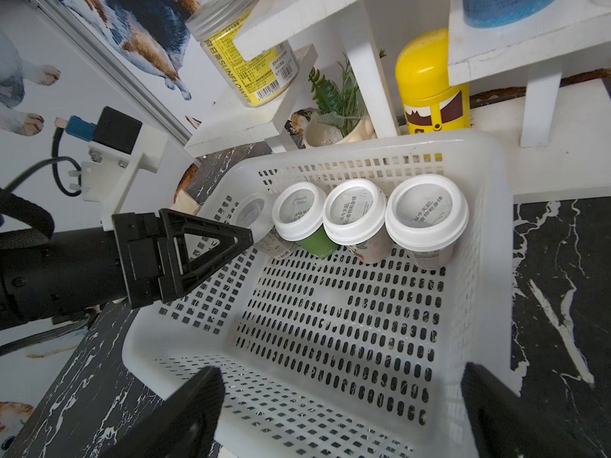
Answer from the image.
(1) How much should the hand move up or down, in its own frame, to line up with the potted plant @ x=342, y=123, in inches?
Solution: Shift 2 in up.
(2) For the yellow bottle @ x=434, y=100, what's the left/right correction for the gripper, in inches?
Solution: 4 in right, roughly.
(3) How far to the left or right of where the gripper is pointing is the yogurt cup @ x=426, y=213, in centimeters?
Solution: My estimate is 8 cm right.
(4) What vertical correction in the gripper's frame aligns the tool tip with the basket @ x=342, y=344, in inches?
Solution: You'd move 5 in down.
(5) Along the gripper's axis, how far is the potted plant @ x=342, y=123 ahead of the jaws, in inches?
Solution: The potted plant @ x=342, y=123: 11 in.
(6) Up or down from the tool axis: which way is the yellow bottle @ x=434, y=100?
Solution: You'd move up.
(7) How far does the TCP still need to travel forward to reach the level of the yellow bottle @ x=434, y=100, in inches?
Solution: About 9 in.
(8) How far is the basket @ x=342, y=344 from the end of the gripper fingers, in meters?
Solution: Around 0.19 m, I'd say.
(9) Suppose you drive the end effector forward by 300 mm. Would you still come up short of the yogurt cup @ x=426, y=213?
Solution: no
